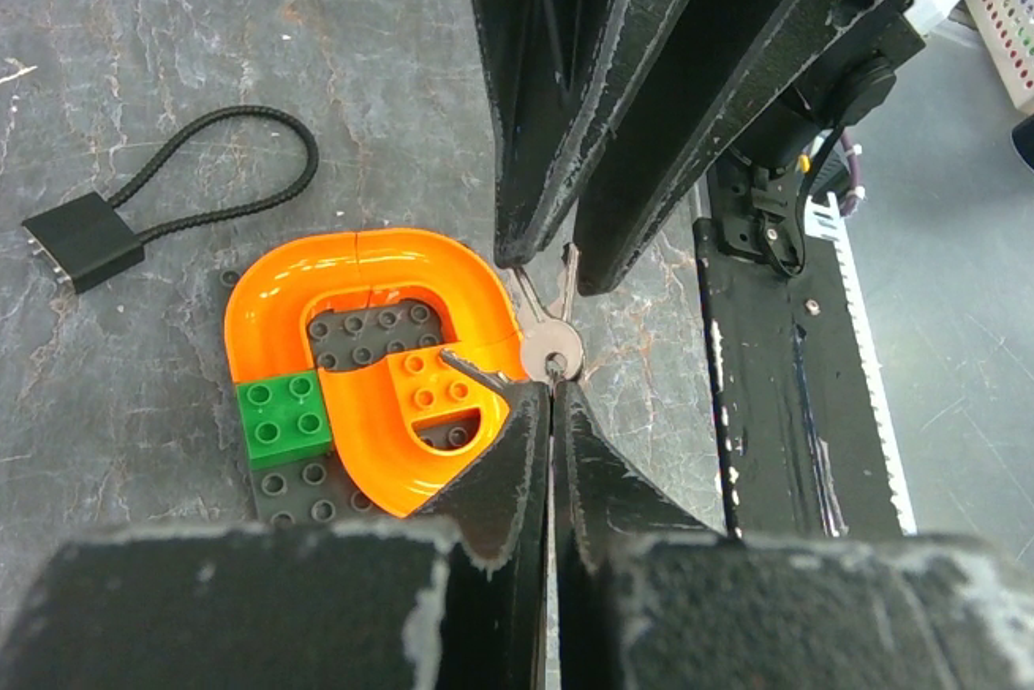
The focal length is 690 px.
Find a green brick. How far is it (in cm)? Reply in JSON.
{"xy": [282, 409], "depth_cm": 27.2}
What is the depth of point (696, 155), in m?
0.140
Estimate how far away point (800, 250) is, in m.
0.466
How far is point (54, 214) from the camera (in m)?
0.283
